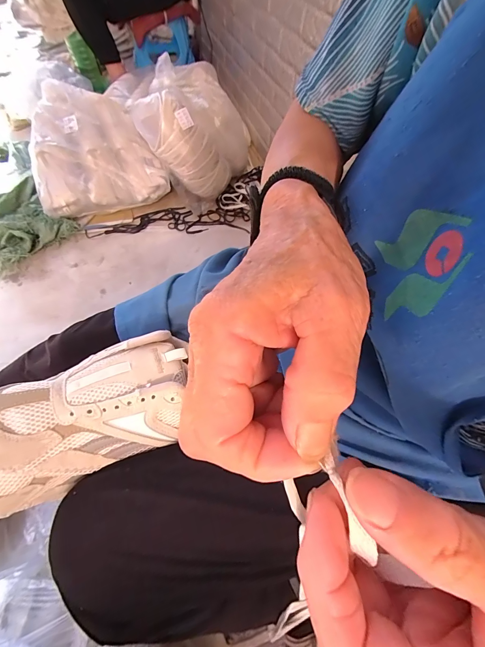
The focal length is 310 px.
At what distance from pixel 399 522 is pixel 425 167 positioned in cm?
17.8

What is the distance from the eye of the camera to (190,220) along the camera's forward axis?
101.7 cm

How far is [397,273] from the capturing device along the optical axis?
0.21 metres

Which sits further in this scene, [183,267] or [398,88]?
[183,267]

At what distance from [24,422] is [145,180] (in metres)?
0.95

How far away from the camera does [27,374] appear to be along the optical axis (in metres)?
0.43

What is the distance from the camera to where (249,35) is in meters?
1.09

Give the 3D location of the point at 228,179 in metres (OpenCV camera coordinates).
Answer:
(-0.054, -0.498, 1.038)

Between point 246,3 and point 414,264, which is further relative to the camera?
point 246,3

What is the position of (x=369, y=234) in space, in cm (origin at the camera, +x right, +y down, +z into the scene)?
(8.7, -6.3, 21.7)

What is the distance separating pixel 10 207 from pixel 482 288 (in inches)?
50.13

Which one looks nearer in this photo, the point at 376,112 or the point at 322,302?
the point at 322,302

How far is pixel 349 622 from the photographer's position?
9.1 cm

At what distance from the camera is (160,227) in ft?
3.28

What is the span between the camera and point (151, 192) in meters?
1.01

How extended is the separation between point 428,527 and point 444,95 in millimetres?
193

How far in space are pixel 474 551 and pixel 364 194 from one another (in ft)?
0.64

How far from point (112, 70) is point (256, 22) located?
92.6 cm

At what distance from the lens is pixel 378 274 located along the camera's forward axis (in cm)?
22.3

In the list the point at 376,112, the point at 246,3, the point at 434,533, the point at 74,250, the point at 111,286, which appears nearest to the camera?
the point at 434,533

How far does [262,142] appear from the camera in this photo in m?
1.17

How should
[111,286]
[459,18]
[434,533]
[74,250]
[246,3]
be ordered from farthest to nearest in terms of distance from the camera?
1. [246,3]
2. [74,250]
3. [111,286]
4. [459,18]
5. [434,533]

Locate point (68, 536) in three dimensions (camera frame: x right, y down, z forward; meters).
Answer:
(-0.143, 0.174, 0.249)
